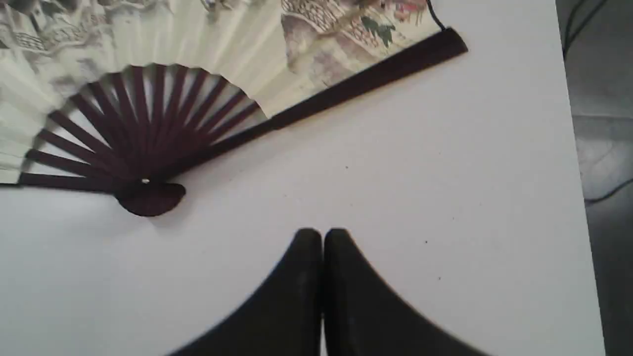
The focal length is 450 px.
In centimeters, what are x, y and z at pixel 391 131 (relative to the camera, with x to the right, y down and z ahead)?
(6.3, -2.0, 39.4)

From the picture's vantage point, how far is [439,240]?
0.365 meters

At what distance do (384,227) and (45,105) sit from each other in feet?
0.999

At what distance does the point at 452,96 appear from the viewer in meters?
0.406

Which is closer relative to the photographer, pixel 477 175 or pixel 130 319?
pixel 130 319

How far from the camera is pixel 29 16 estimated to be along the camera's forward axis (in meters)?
0.410

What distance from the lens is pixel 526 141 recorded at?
1.297 ft

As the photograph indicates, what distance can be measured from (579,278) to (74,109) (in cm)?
43.7

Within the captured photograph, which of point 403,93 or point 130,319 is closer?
point 130,319

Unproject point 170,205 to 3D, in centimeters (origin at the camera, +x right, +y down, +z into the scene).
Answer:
(-11.9, 4.1, 35.6)

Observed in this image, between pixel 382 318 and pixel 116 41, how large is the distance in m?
0.402

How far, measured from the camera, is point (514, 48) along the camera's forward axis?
16.66 inches

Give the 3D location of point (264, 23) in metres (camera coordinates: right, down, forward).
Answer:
(-0.051, -0.120, 0.410)

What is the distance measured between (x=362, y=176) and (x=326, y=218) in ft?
0.155

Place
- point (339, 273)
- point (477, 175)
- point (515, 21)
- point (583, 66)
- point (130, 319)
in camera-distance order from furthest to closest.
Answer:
1. point (583, 66)
2. point (515, 21)
3. point (477, 175)
4. point (130, 319)
5. point (339, 273)

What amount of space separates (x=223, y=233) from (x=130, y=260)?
0.074 m

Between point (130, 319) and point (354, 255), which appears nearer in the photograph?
point (354, 255)

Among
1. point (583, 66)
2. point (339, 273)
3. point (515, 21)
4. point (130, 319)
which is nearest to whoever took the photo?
point (339, 273)

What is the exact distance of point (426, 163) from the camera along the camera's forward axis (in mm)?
385

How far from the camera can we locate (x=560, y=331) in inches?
13.62

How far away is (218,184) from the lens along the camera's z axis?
37.4cm

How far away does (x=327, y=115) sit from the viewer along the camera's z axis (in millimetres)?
396

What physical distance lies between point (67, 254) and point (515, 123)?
0.389m
